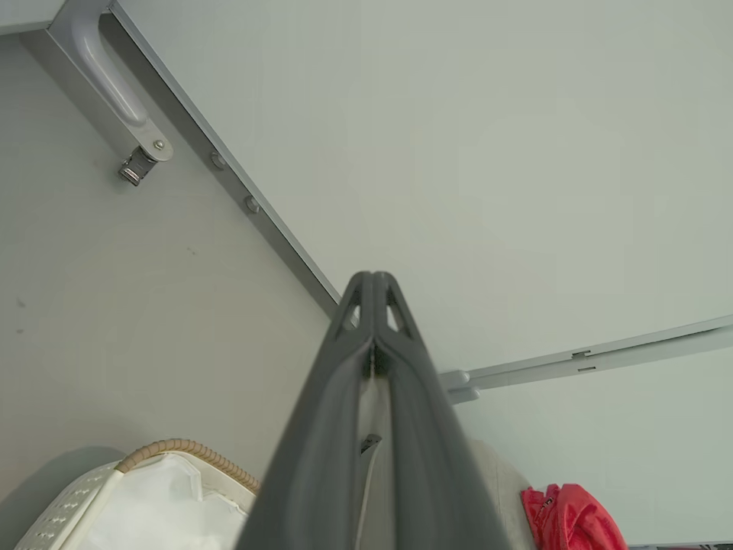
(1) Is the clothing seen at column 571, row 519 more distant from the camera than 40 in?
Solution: No
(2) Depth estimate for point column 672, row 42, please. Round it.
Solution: Approx. 16 in
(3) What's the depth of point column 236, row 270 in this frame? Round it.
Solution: Approx. 26 in
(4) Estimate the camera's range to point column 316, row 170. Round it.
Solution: Approx. 25 in
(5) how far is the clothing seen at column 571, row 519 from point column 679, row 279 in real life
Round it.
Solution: Approx. 16 in
